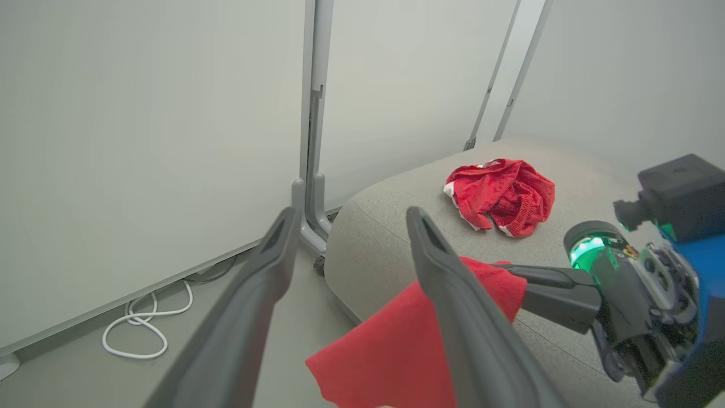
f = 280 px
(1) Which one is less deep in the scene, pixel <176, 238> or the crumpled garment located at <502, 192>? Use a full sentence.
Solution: Weighing pixel <176, 238> against the crumpled garment located at <502, 192> for camera distance, the nearer is the crumpled garment located at <502, 192>.
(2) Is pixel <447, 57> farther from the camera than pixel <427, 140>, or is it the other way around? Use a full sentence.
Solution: Comparing pixel <427, 140> and pixel <447, 57>, the more distant object is pixel <427, 140>.
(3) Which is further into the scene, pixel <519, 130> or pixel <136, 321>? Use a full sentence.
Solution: Looking at pixel <519, 130> and pixel <136, 321>, the one further back is pixel <519, 130>.
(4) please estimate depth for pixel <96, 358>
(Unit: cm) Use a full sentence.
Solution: The camera is separated from pixel <96, 358> by 55.0 cm.
